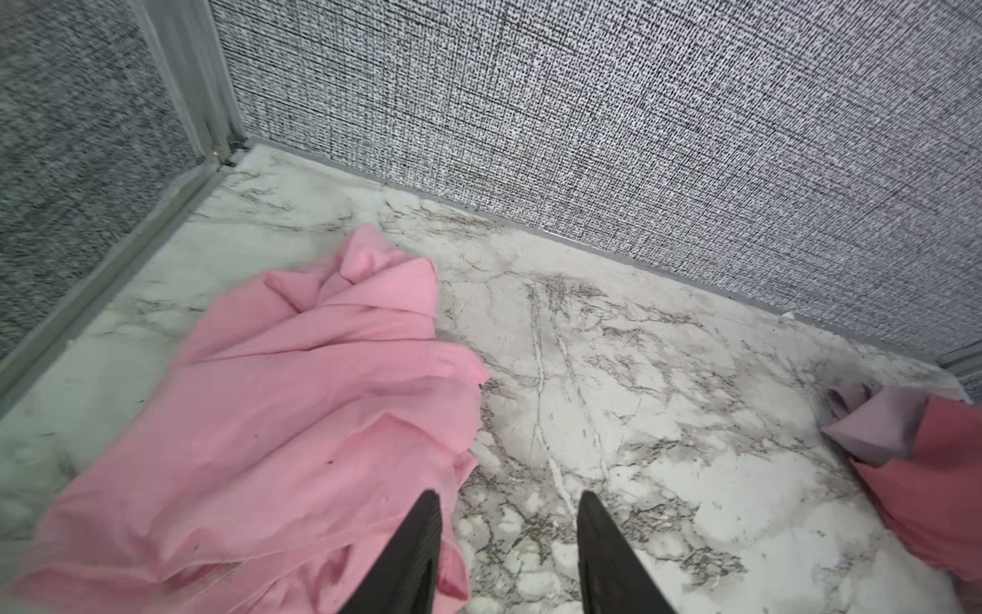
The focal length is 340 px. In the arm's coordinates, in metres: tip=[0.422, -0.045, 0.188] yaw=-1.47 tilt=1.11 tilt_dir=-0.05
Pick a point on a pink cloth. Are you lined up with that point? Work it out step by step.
Pink cloth: at (312, 412)
Spot straight below the gripper: (422, 555)
Offset right in the picture ≈ -0.087 m
Offset up in the picture ≈ 0.073 m
Picture right, in the arm's axes = (cos(yaw), sin(yaw)) = (cos(-1.47), sin(-1.47)) = (0.101, -0.995)
Picture up, in the arm's axes = (-sin(yaw), cos(yaw)) = (0.995, 0.101)
Move = offset right × picture right + offset up × picture up = -0.087 × (0.101, -0.995) + 0.073 × (0.995, 0.101) = (0.064, 0.094) m
Goal = tip + move = (0.422, -0.045) + (0.064, 0.094) = (0.486, 0.049) m
Length of the move = √(0.064² + 0.094²) = 0.114 m
Lined up (within 0.02 m)? 0.114 ≥ 0.02, so no
